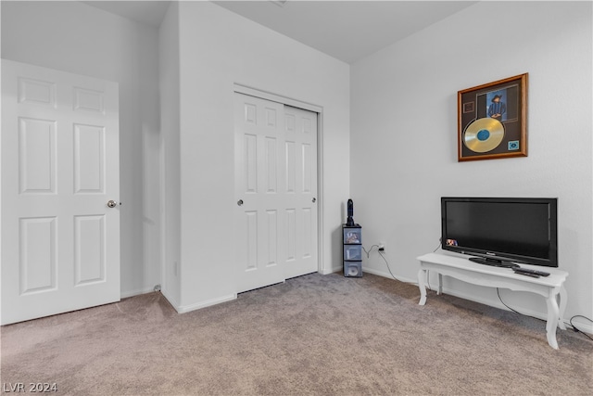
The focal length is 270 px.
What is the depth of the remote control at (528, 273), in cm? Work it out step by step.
Edge pixels: (513, 270), (540, 276)
Actual span parallel to the image plane: about 18.8 cm
Span in the image = sqrt((540 - 513)^2 + (276 - 270)^2) = 28 px
Depth = focal length * actual span / span in the image = 270 * 18.8 / 28 = 181.3 cm
